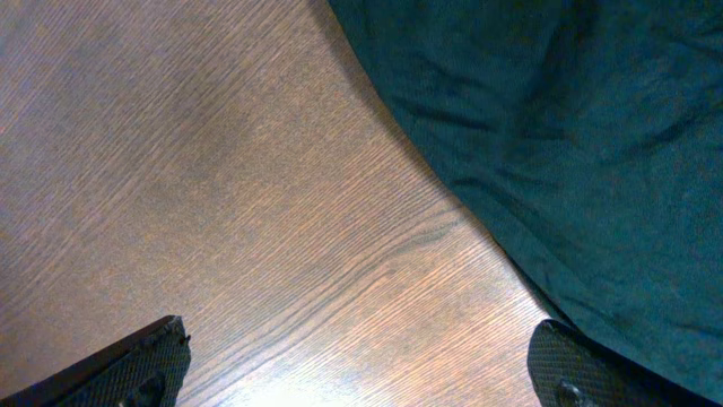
[INFO] lateral move to align with the dark garment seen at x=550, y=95 (centimetres; use signs: + is right): 12.3
[INFO] the dark garment forward offset from the gripper tips along the tool axis (centimetres): 17.2
[INFO] Cam-frame gripper up/down to face the dark garment: up
